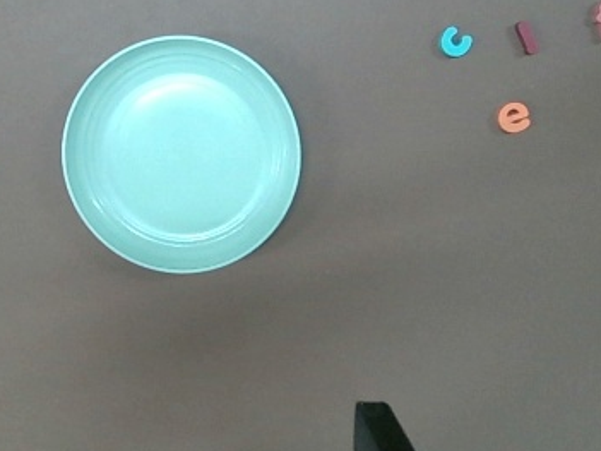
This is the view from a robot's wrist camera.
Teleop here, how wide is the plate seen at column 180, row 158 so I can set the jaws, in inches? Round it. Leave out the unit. 8
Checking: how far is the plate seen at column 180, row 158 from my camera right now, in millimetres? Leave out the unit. 567
